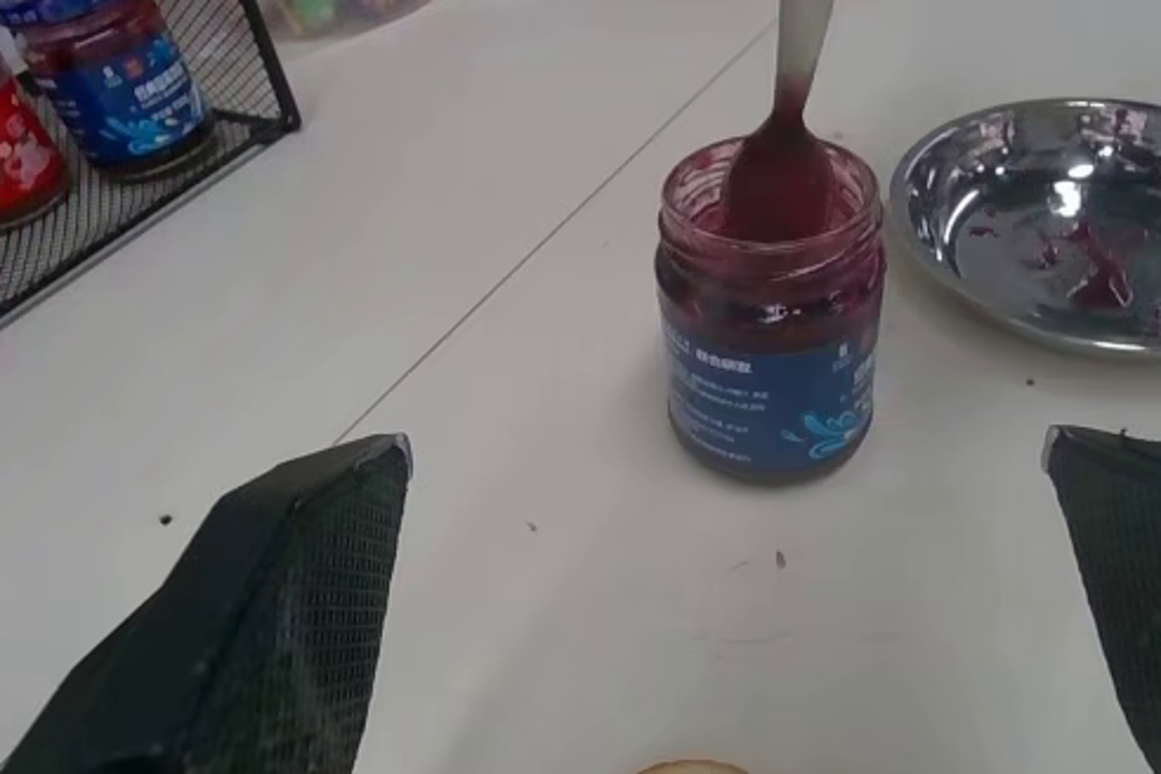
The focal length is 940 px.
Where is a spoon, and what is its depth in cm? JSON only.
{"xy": [777, 194], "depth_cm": 21.6}
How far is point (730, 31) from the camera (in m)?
0.484
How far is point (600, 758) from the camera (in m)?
0.209
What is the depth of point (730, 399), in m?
0.232
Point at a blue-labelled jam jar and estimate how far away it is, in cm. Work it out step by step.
Pixel: (100, 53)
Edges: (45, 94), (167, 32)
Span in the image = sqrt((167 - 45)**2 + (94 - 32)**2) = 137 px
Actual span ~ 5.6 cm
Distance = focal length * actual span / span in the image = 940 * 5.6 / 137 = 38.4 cm
